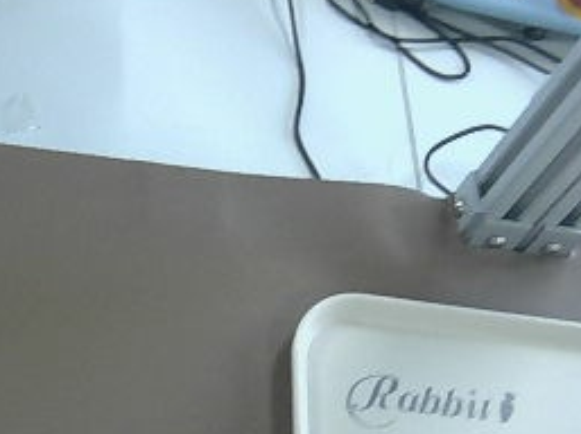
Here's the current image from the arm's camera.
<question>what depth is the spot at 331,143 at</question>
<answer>About 71.4 centimeters</answer>
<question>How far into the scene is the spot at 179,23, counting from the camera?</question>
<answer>About 73.4 centimeters</answer>
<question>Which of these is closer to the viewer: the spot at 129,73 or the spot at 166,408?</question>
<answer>The spot at 166,408</answer>
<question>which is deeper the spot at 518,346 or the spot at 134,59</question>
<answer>The spot at 134,59</answer>
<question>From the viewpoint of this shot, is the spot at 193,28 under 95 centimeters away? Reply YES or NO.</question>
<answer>YES</answer>
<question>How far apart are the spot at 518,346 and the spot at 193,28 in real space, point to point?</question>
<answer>About 33.7 centimeters</answer>
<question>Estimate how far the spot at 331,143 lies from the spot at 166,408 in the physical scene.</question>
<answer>About 30.5 centimeters</answer>
